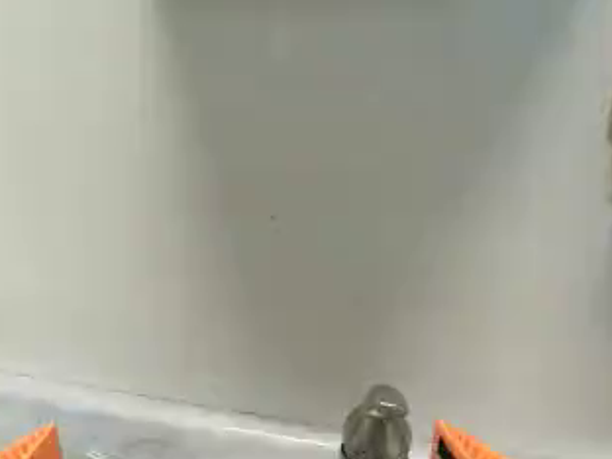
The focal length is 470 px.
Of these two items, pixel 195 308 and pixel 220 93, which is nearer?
pixel 220 93

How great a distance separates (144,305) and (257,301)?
0.115 m

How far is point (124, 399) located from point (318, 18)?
0.391 m

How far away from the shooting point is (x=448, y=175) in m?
0.373

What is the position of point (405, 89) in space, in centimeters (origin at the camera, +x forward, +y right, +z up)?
(36.3, 6.6, 9.3)

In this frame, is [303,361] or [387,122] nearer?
[387,122]

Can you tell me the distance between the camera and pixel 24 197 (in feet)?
1.394

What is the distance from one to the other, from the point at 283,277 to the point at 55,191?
224 millimetres

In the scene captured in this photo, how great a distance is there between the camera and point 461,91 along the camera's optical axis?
1.179 feet

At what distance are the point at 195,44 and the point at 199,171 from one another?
9.1cm

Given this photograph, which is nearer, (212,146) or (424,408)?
(212,146)

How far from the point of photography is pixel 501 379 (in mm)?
404

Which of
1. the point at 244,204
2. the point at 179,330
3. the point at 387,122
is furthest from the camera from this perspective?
the point at 179,330

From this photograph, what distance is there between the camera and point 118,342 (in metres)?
0.451

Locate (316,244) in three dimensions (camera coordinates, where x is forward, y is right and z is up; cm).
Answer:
(39.8, 0.8, -1.4)

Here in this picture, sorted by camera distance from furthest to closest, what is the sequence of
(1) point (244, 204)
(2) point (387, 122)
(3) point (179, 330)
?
(3) point (179, 330)
(1) point (244, 204)
(2) point (387, 122)

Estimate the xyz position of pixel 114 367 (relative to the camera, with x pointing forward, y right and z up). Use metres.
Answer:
(0.460, -0.203, -0.145)

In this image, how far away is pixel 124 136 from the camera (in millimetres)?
398

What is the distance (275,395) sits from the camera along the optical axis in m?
0.440

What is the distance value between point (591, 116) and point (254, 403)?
35.1cm

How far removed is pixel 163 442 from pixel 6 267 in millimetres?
243

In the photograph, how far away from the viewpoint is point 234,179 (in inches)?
15.53

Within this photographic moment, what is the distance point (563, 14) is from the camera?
0.342 m
